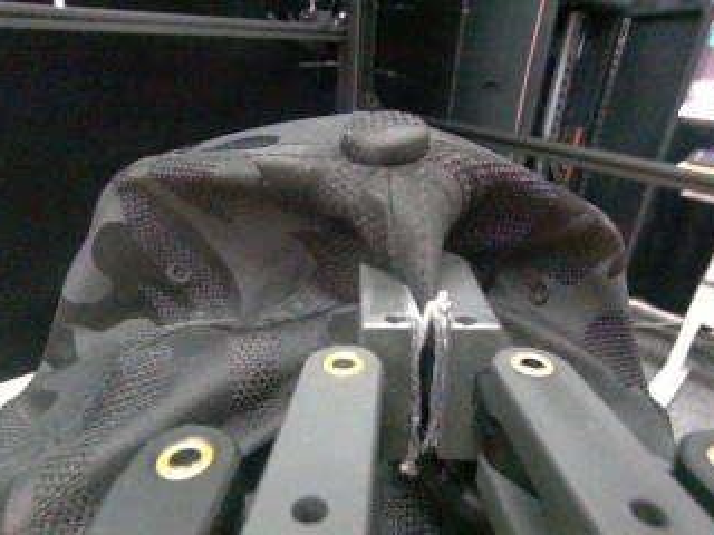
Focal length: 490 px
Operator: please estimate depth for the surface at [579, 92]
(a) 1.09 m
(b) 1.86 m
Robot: (b) 1.86 m
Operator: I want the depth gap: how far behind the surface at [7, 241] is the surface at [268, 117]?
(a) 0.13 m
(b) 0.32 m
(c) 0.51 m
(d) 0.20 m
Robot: (b) 0.32 m
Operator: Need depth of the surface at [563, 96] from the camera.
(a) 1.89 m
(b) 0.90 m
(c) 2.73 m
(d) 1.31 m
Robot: (a) 1.89 m
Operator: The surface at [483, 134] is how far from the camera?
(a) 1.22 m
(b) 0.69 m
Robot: (a) 1.22 m
